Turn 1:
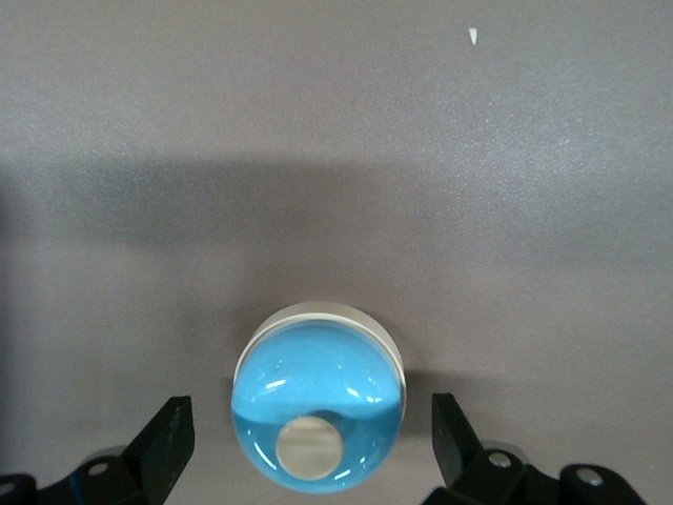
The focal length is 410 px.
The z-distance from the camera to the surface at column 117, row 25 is 13.9 cm.
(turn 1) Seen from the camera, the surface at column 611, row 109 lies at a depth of 13.5 cm.
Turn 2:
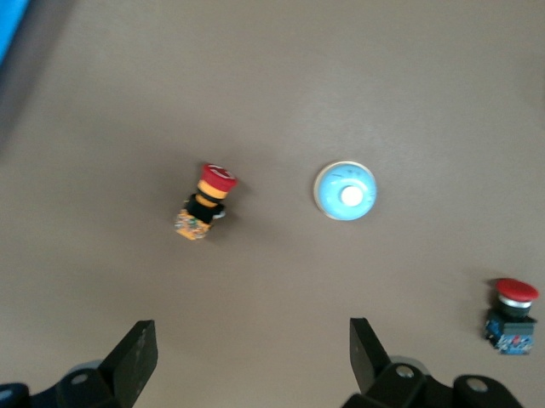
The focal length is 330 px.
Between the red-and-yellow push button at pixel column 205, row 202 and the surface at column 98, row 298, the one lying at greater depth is the surface at column 98, row 298.
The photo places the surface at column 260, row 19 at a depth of 32.5 cm.
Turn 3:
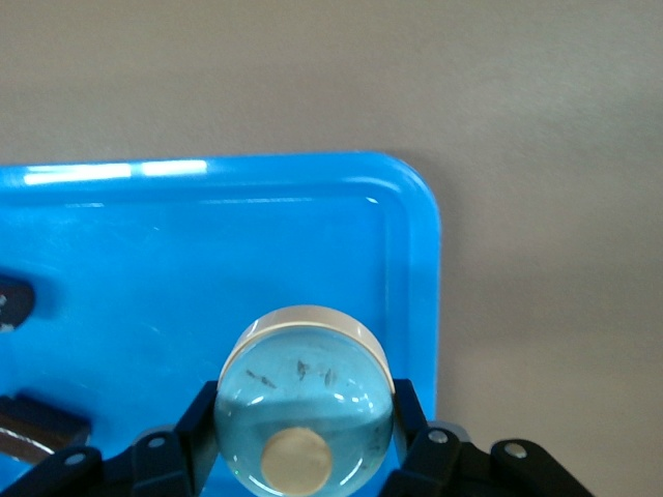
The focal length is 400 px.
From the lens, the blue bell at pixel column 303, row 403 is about 11.5 cm away.
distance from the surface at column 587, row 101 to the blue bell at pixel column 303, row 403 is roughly 19.8 cm
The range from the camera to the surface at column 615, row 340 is 22.4 cm.
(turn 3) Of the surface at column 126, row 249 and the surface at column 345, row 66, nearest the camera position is the surface at column 345, row 66.
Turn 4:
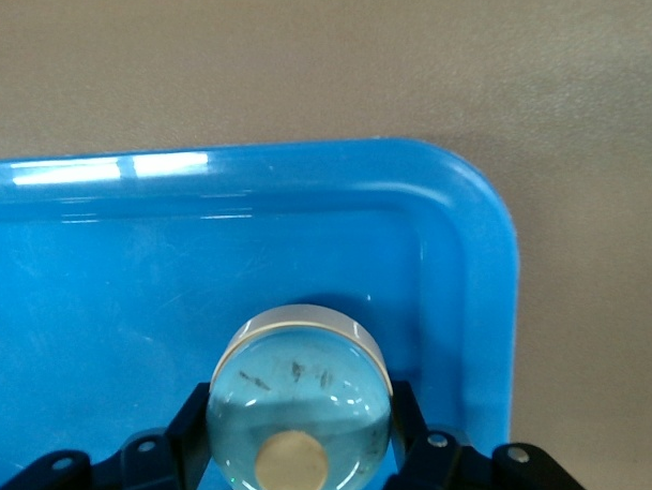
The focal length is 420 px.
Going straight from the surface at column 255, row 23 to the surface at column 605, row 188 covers 12.9 cm.
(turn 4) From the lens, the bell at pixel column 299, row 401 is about 11.4 cm away.
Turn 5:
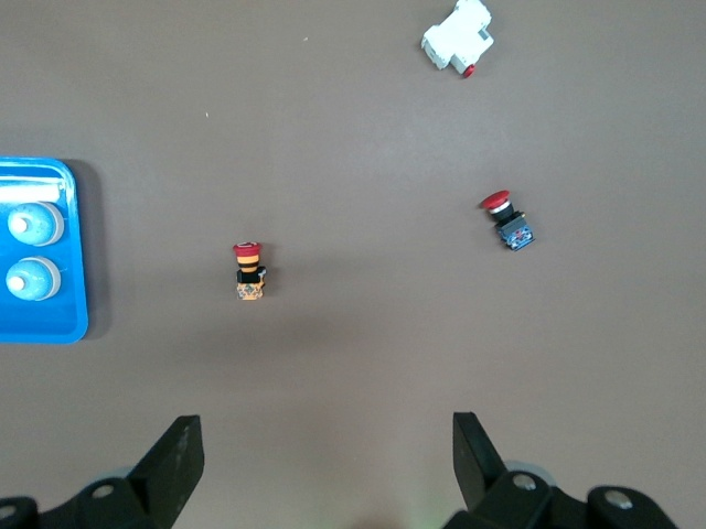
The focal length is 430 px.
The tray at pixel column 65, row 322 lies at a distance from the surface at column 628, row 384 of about 84.2 cm.
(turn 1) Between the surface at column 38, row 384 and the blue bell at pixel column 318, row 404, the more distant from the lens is the surface at column 38, row 384.
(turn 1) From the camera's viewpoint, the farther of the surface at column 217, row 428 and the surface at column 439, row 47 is the surface at column 217, row 428.
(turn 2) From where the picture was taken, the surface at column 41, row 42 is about 33.3 cm away.
